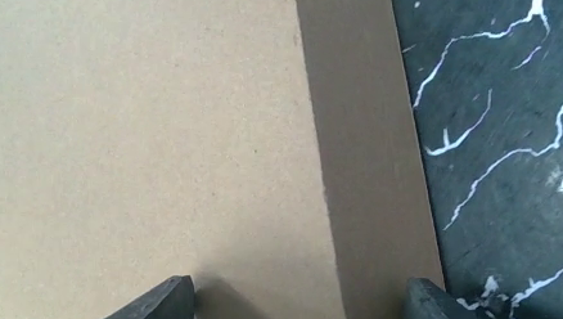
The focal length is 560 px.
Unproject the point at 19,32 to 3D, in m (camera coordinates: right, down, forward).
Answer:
(-0.098, -0.047, 0.224)

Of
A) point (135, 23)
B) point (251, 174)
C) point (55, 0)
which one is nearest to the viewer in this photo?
point (251, 174)

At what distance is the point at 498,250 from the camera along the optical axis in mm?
165

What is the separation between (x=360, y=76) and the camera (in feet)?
0.542

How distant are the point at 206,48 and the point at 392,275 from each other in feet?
0.270

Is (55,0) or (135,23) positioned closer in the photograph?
(135,23)

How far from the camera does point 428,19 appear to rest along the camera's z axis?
190mm

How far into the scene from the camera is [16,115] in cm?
22.0

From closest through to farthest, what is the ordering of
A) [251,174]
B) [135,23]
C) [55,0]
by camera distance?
1. [251,174]
2. [135,23]
3. [55,0]

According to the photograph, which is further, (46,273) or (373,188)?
(46,273)

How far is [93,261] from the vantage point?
7.23 inches

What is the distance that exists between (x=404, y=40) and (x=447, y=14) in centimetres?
1.7

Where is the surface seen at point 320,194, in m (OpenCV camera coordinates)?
(0.010, 0.009, 0.135)

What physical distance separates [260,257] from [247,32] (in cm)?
6.0

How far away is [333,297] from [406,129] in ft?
0.235

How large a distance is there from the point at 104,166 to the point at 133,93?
0.084 feet

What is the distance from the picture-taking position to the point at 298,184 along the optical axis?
0.456 feet

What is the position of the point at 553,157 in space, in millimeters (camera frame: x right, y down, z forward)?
(80, -1, 160)

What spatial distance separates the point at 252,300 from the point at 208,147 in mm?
44

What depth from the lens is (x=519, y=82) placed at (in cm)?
16.9

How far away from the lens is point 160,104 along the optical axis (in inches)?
6.79

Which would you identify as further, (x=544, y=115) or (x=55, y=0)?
(x=55, y=0)

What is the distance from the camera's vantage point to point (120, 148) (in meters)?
0.182
